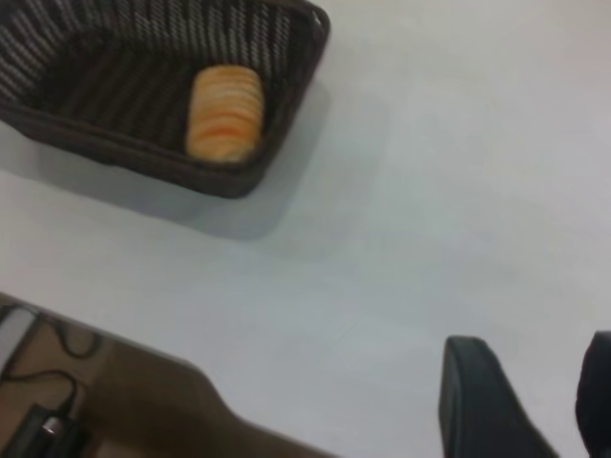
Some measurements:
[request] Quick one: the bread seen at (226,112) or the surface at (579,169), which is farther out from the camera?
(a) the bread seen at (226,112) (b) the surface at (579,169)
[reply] b
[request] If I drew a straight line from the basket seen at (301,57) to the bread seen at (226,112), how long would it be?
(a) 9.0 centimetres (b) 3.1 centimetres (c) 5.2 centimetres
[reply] a
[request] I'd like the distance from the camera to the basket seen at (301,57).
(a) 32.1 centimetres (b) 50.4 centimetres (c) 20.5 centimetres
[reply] b
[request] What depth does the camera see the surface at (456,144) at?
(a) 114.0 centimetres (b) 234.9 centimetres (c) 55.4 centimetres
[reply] c
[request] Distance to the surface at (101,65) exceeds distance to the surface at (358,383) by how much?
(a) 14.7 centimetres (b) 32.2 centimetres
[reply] a
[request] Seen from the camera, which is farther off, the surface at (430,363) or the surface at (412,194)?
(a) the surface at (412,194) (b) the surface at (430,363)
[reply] a
